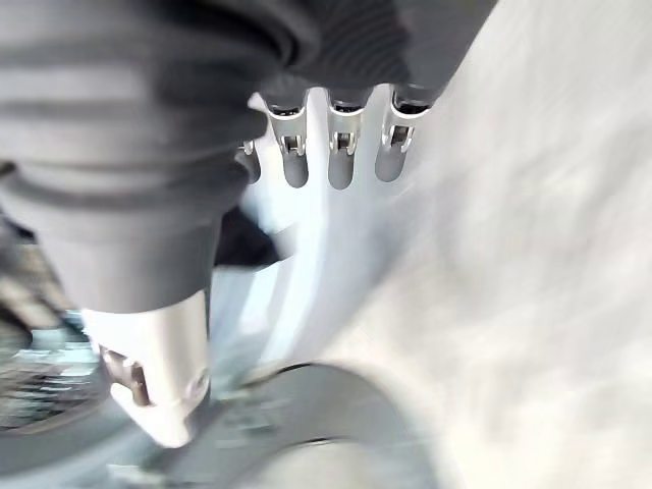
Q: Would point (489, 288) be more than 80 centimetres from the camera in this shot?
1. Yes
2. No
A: 2
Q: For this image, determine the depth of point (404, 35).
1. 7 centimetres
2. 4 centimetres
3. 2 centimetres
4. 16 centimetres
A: 1
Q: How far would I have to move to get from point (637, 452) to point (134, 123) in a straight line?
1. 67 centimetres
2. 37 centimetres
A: 1
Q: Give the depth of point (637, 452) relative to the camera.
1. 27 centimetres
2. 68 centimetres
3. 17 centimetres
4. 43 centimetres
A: 4
